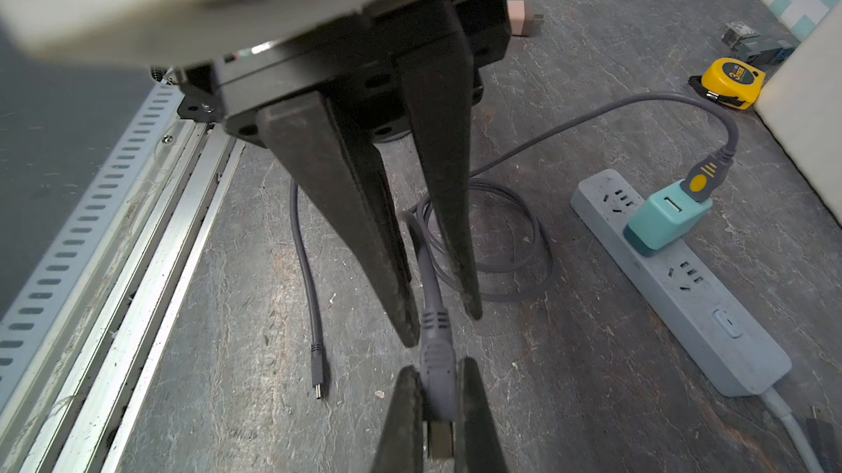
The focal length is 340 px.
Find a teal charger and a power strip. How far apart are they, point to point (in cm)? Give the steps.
Teal charger: at (669, 213), depth ≈ 23.2 cm
Power strip: at (744, 361), depth ≈ 22.6 cm
Gap in the image plane ≈ 10.2 cm
Depth gap = 23.2 - 22.6 = 0.6 cm
Distance = √(gap in the image plane² + depth gap²) = √(10.2² + 0.6²) = 10.2 cm
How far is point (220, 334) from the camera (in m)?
0.26
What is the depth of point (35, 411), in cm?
22.7
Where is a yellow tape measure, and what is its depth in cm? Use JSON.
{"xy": [730, 84], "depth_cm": 38.0}
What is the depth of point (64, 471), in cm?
21.2
